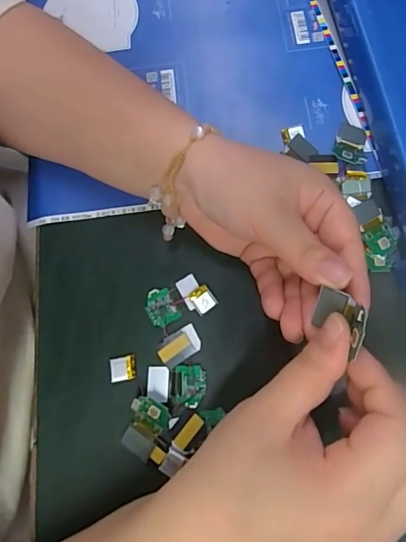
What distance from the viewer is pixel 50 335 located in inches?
13.04

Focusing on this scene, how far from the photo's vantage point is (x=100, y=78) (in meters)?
0.27

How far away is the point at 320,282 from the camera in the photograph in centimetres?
21.4

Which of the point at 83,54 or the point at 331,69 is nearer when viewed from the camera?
the point at 83,54

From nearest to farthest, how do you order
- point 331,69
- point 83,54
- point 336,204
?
1. point 336,204
2. point 83,54
3. point 331,69

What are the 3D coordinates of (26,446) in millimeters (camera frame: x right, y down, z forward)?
(-124, 117, 360)

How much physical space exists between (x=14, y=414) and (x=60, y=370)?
0.05 m

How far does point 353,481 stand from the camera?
0.18 meters

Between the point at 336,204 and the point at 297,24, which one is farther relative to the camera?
the point at 297,24

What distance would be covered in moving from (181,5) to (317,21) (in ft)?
0.39

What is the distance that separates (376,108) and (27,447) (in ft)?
1.18

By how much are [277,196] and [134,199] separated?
0.14 metres

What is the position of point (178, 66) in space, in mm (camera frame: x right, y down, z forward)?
(-20, -172, 329)

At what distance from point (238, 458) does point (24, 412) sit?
21.3cm

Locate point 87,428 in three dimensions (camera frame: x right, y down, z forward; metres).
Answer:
(-0.074, 0.096, 0.324)

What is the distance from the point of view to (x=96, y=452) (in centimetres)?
32.1

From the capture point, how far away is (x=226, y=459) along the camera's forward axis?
20.7 centimetres

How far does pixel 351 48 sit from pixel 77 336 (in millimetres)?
304

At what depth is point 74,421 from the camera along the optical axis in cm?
32.6

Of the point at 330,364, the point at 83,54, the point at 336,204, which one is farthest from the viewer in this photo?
the point at 83,54

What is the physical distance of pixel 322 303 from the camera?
8.48 inches

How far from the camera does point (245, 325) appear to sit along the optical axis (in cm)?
30.6
